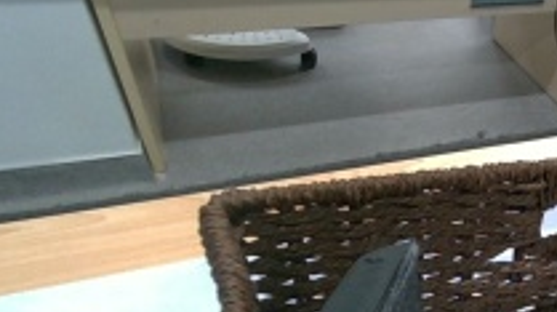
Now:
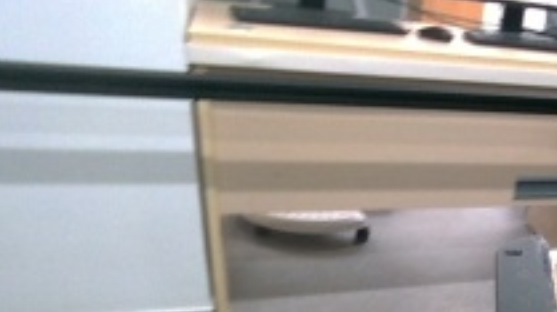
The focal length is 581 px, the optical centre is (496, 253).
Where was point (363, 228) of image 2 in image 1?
[309, 51]
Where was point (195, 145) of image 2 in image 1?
out of view
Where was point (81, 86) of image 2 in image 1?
out of view
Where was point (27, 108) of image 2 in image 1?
out of view
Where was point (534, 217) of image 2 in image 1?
[500, 30]
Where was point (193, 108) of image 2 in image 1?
out of view
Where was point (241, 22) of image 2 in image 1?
out of view
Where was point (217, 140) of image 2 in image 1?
out of view
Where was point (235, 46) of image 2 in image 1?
out of view
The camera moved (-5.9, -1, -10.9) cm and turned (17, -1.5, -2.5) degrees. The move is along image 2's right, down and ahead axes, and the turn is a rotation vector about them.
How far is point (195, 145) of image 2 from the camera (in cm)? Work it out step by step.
Same point in image 1: out of view, so can't triangulate
Depth ≈ 129.1 cm
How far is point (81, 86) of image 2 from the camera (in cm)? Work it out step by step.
Same point in image 1: out of view, so can't triangulate
Depth ≈ 90.6 cm
